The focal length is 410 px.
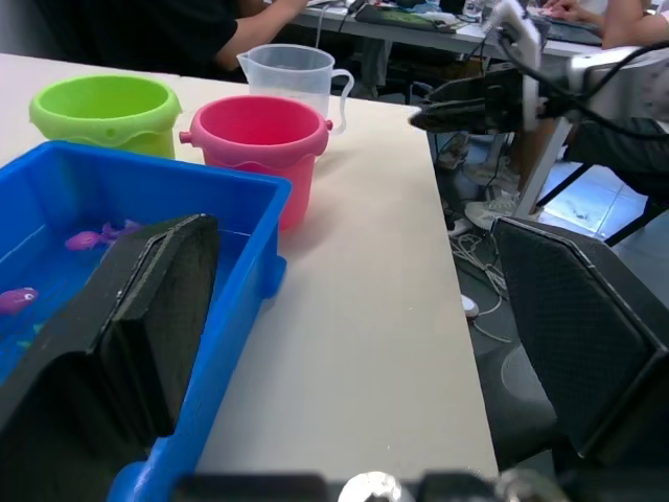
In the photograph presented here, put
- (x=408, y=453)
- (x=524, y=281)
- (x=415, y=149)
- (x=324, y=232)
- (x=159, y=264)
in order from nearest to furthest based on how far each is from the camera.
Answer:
(x=159, y=264), (x=524, y=281), (x=408, y=453), (x=324, y=232), (x=415, y=149)

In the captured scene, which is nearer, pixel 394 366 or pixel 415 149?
pixel 394 366

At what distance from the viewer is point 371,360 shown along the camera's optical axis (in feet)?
0.950

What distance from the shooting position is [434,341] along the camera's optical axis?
1.015 feet

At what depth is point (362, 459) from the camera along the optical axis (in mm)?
230

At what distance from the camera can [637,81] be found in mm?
328

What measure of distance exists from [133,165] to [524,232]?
30.3 centimetres

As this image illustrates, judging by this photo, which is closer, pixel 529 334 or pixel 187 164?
pixel 529 334

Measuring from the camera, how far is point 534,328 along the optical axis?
8.2cm

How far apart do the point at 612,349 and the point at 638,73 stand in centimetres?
36.7

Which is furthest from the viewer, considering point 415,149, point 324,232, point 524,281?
point 415,149

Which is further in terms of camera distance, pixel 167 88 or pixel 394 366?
pixel 167 88

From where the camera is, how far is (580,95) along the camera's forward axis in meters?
0.348

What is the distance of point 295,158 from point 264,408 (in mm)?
185

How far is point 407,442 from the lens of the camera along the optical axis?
24.1cm

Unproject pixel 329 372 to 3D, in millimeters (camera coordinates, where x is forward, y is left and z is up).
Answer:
(277, 2, -83)

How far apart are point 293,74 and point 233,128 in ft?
0.374

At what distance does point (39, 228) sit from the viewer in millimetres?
302

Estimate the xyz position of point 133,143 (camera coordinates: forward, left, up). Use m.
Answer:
(0.330, 0.162, 0.085)

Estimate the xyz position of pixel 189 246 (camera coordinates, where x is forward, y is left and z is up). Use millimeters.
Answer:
(76, 27, 1)

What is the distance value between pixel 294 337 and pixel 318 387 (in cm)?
4.3

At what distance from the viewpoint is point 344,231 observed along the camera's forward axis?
0.396m

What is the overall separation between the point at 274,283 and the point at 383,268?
0.345 feet
